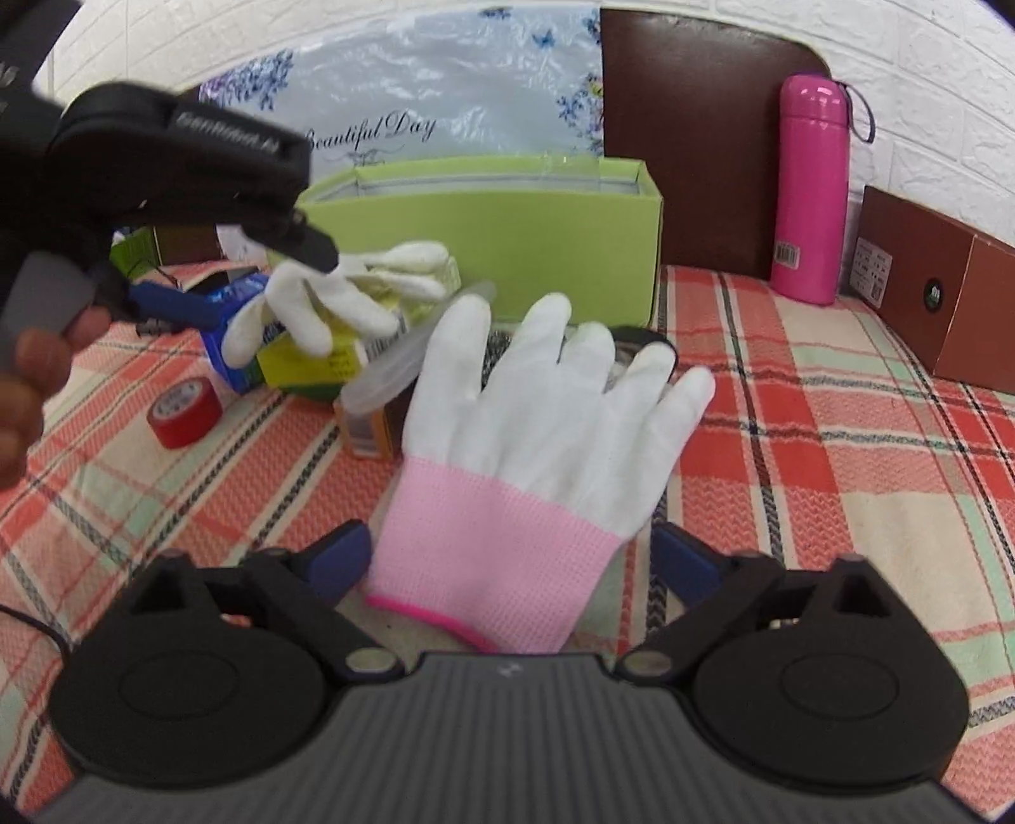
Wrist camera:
For my lab report, what is the width of the pink-cuffed glove near [526, 479], in centimeters? No need to be exact. Just the number.
Answer: 9
Which has the larger depth value, the pink bottle near [816, 124] or the plaid cloth near [826, 447]?
Answer: pink bottle
Between the green-rimmed box near [576, 227] and the red tape roll near [184, 413], which is at greater depth?
Answer: green-rimmed box
